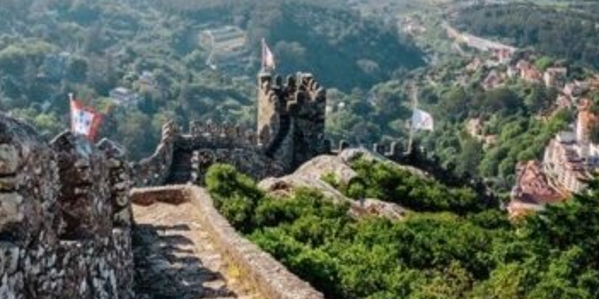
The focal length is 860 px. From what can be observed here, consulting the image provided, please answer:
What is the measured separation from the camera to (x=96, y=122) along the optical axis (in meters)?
17.0

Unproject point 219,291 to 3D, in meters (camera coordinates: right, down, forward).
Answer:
(-0.81, 1.42, 8.54)

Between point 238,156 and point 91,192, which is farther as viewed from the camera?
point 238,156

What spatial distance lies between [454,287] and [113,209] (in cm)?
344

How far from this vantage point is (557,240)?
1602 centimetres

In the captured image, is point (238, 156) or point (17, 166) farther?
point (238, 156)

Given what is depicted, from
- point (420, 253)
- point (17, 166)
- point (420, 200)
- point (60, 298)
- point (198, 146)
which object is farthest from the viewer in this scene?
point (198, 146)

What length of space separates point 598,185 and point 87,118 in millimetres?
9861

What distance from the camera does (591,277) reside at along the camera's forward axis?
13.4 metres

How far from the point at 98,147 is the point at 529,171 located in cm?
6407

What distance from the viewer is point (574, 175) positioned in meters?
68.0

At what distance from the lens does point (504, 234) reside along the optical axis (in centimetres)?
1666

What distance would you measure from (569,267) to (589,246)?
213cm

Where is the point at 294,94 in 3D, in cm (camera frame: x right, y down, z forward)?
(-22, -202, 3250)

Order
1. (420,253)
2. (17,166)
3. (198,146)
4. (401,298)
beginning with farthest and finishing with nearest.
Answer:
1. (198,146)
2. (420,253)
3. (401,298)
4. (17,166)

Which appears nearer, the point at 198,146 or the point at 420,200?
the point at 420,200

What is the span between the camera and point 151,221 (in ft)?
46.4

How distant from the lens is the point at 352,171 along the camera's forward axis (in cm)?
2151

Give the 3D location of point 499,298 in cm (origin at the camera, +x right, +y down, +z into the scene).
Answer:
(190, 143, 835)

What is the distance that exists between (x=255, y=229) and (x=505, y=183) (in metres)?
65.1

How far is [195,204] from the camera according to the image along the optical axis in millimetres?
14802

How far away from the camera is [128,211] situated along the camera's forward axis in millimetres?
9314

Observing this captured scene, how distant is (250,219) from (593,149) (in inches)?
2860
